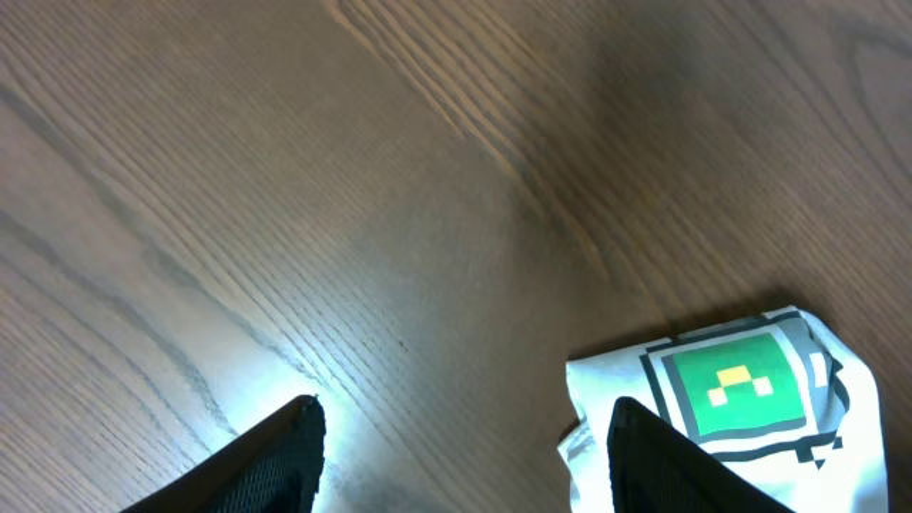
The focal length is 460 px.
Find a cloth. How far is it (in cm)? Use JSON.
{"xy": [758, 384], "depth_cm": 27.2}
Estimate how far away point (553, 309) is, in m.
0.32
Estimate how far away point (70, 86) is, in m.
0.30
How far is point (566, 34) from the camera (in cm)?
32.2
